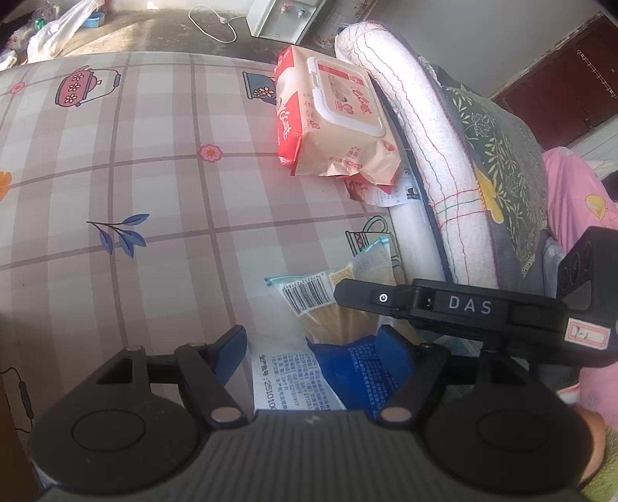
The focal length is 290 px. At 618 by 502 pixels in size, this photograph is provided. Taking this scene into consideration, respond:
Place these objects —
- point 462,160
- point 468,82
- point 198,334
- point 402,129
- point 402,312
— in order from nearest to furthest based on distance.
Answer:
point 402,312, point 198,334, point 462,160, point 402,129, point 468,82

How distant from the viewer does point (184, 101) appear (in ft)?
0.771

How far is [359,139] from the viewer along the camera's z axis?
9.47 inches

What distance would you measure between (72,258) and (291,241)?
0.176m

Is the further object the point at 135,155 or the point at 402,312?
the point at 135,155

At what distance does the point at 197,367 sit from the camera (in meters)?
0.081

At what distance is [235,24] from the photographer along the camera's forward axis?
1.043 m

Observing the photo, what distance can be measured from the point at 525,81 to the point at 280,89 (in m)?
2.742

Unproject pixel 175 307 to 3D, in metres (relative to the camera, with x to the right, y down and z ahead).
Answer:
(-0.094, 0.030, 0.181)

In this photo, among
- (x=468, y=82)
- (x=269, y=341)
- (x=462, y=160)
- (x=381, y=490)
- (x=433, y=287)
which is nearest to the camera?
(x=381, y=490)

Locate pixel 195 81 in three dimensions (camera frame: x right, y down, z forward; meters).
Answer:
(-0.126, -0.197, 0.248)

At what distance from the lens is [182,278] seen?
0.190m

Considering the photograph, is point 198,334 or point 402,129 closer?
point 198,334

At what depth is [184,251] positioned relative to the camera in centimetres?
19.6

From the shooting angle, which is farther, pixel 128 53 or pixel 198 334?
pixel 128 53

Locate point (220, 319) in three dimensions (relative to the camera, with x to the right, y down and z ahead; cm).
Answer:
(-6.4, 3.9, 19.3)

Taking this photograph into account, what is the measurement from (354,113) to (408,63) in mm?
125

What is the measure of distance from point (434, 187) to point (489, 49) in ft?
7.530

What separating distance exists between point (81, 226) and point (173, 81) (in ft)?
0.601

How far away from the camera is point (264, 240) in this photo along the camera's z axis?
0.748 ft

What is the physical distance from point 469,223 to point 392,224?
86 millimetres

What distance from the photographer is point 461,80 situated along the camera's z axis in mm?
1781

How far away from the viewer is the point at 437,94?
0.852 ft
